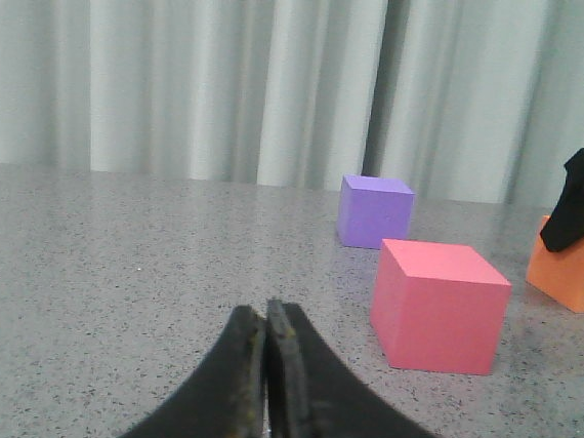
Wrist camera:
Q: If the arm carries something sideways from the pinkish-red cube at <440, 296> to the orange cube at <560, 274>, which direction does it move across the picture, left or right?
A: right
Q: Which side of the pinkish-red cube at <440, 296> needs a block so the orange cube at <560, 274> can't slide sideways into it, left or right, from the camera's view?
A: right
